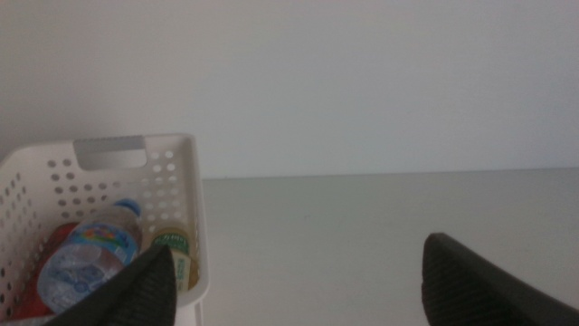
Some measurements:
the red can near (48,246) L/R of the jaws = Left.
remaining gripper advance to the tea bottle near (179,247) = 28.7 centimetres.
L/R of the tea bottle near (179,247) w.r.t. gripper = Left.
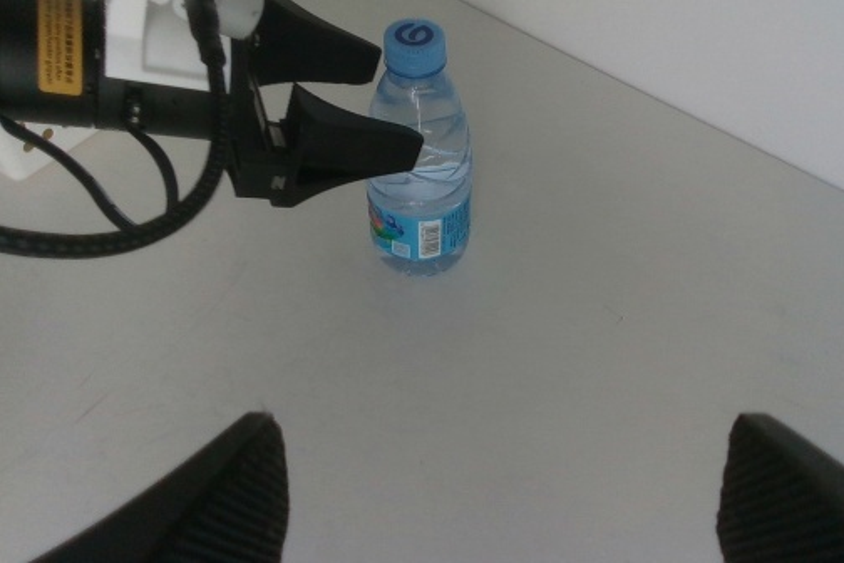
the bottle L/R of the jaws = Left.
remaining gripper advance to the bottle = 30.6 centimetres.
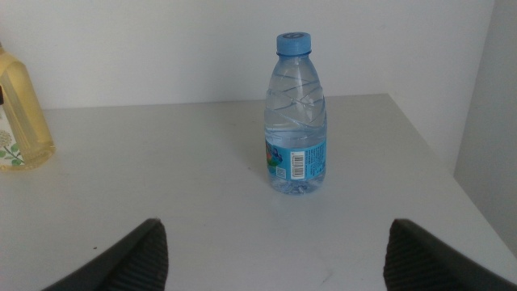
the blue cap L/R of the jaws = Right.
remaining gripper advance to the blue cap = 23.2 centimetres.
